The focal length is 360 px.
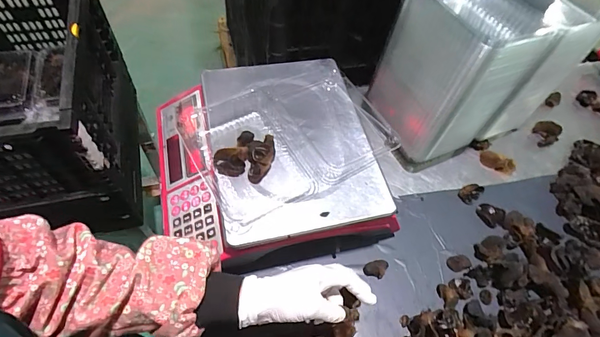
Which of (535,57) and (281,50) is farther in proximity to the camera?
(281,50)

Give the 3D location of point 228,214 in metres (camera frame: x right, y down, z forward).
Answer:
(-0.087, 0.056, 0.439)

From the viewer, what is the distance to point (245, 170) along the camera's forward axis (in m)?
0.468

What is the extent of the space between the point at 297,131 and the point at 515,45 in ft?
0.943

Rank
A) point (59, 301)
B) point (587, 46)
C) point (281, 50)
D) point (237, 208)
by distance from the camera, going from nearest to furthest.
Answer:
point (59, 301) → point (237, 208) → point (587, 46) → point (281, 50)

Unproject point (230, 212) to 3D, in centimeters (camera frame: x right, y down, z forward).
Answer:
(-8.5, 5.4, 44.1)

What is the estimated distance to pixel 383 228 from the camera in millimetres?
494

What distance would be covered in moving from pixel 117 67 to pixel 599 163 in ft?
3.219

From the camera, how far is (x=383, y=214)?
0.451m

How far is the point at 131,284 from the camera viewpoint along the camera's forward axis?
33.6cm

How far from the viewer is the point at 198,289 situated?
1.123 ft

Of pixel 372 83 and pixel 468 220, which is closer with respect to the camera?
pixel 468 220

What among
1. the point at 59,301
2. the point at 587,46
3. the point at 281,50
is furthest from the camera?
the point at 281,50

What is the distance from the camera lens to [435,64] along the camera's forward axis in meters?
0.585

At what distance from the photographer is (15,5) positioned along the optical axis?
71.1cm

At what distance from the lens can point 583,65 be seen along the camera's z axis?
30.76 inches

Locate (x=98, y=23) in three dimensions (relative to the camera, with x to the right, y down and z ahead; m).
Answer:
(-0.414, -0.299, 0.748)

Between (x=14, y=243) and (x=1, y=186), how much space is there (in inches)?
13.13

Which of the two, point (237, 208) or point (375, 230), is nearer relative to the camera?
point (237, 208)

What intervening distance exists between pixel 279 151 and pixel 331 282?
187mm

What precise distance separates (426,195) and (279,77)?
31.0 centimetres

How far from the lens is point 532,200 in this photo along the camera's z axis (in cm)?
60.7

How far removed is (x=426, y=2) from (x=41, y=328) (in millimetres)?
576
